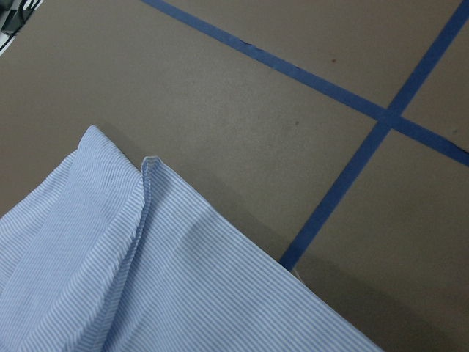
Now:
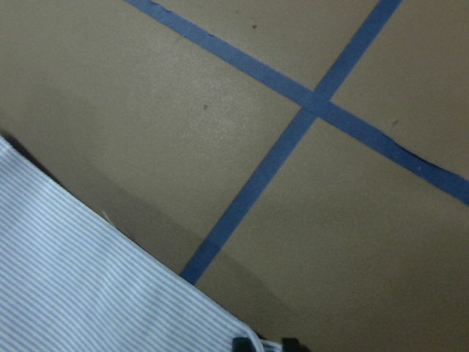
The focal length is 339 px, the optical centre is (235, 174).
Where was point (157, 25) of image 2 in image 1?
[252, 61]
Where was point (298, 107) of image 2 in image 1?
[375, 121]
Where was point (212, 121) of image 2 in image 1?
[302, 134]
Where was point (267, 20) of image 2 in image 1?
[343, 55]
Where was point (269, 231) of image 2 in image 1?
[356, 218]
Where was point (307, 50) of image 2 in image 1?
[379, 78]
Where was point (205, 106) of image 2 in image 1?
[296, 123]
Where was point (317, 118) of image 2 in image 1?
[391, 129]
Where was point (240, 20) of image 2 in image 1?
[321, 56]
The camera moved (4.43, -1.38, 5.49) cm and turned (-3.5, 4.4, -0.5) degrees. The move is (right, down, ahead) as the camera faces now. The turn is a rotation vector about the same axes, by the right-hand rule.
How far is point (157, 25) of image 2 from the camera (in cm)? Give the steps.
Match in image 1: (252, 61)
Lens distortion: small
With the camera's turn undone = (252, 61) rotated by (3.5, -4.4, 0.5) degrees = (227, 38)
Disparity in x = 227 - 157 = 70 px
Pixels from centre = 227 - 235 = -8 px
Depth = (focal length · move right - pixels from centre · move ahead) / disparity = (339 · 4.43 - (-8) · 5.49) / 70 = (1501.77 - (-43.92)) / 70 = 1545.69 / 70 = 22.1 cm
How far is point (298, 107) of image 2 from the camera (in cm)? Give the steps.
Match in image 1: (375, 121)
Lens distortion: small
With the camera's turn undone = (375, 121) rotated by (3.5, -4.4, 0.5) degrees = (347, 102)
Disparity in x = 347 - 298 = 49 px
Pixels from centre = 347 - 235 = 112 px
Depth = (focal length · move right - pixels from centre · move ahead) / disparity = (339 · 4.43 - 112 · 5.49) / 49 = (1501.77 - 614.88) / 49 = 886.89 / 49 = 18.1 cm
